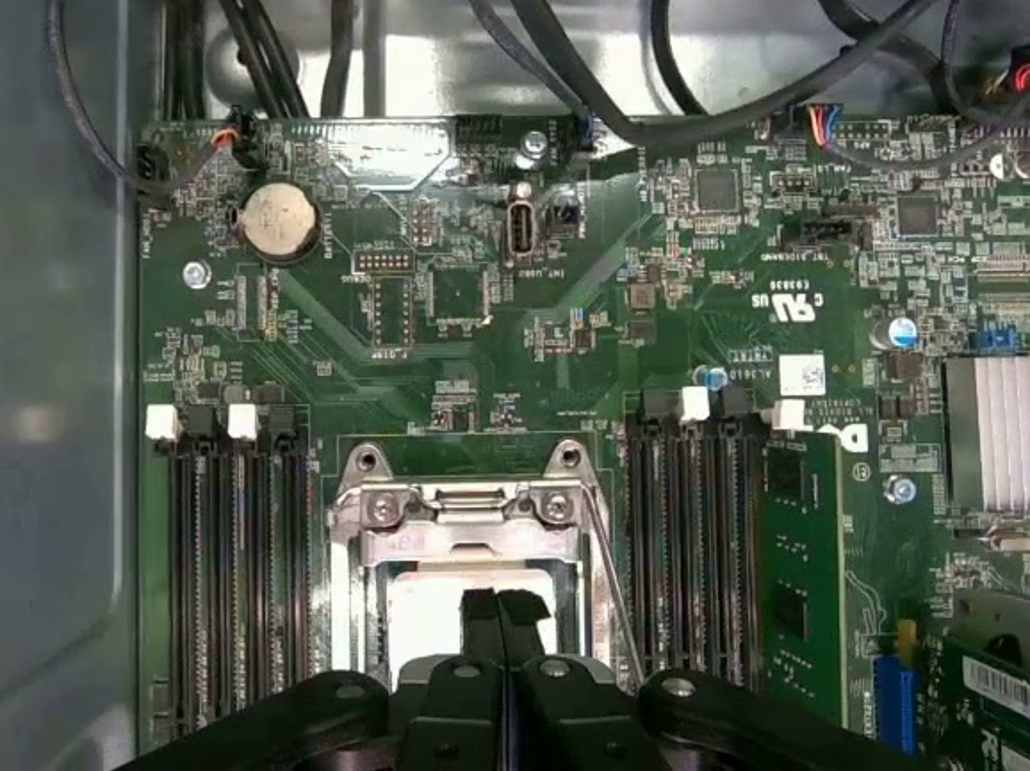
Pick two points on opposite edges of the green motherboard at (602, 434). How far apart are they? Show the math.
Actual span ≈ 22.1 cm
Edge pixels: (147, 432), (994, 436)
Apparent span = √((994 − 147)² + (436 − 432)²) = 847 px
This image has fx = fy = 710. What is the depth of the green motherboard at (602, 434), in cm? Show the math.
Distance from the camera = focal length × actual span ÷ apparent span = 710 × 22.1 ÷ 847 = 18.5 cm
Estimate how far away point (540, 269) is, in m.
0.198
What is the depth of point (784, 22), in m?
0.217
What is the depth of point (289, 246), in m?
0.190
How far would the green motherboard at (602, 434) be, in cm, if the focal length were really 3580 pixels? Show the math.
Distance from the camera = focal length × actual span ÷ apparent span = 3580 × 22.1 ÷ 847 = 93.4 cm
